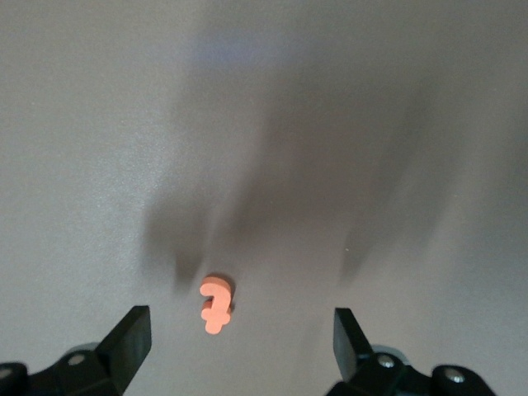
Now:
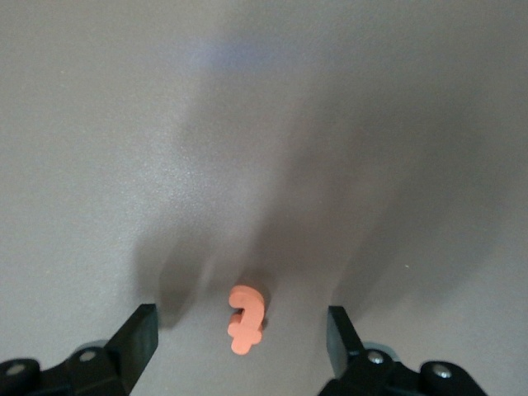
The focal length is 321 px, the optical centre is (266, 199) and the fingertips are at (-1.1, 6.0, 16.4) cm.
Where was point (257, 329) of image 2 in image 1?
[226, 312]
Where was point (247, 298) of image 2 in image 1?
[216, 287]
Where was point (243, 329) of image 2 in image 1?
[214, 313]
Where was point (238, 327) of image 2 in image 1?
[210, 311]
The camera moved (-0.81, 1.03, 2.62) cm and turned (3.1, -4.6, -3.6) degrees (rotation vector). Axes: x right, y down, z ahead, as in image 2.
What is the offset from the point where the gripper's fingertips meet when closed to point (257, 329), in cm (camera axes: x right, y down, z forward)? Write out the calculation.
Same point in image 1: (226, 312)
Lens distortion: small
Corrected for the turn = (226, 312) rotated by (-3.1, 4.6, 3.6) degrees = (244, 329)
Disparity in x = 244 - 257 = -13 px
Pixels from centre = 244 - 266 = -22 px
Depth = (focal length * move right - pixels from centre * move ahead) / disparity = (321 * (-0.81) - (-22) * 2.62) / (-13) = (-260.01 - (-57.64)) / (-13) = -202.37 / (-13) = 15.6 cm
Right of the camera = (x - centre x) * depth / focal length = (257 - 266) * 15.6 / 321 = -0.4 cm
Down from the camera = (y - centre y) * depth / focal length = (329 - 199) * 15.6 / 321 = 6.3 cm
From the fingertips = (right, down, depth) - fingertips = (-0.4, 6.3, 15.6) - (-1.1, 6.0, 16.4) = (0.7, 0.3, -0.8) cm
Between the fingers? yes
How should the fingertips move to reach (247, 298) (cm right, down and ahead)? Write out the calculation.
Same point in image 1: (216, 287)
Lens distortion: small, but the point shifts too little to triangulate reliably
Depth by eye ≈ 14.4 cm
Right of the camera = (x - centre x) * depth / focal length = (247 - 266) * 14.4 / 321 = -0.9 cm
Down from the camera = (y - centre y) * depth / focal length = (298 - 199) * 14.4 / 321 = 4.4 cm
From the fingertips = (right, down, depth) - fingertips = (-0.9, 4.4, 14.4) - (-1.1, 6.0, 16.4) = (0.2, -1.6, -2.0) cm
Between the fingers? maybe
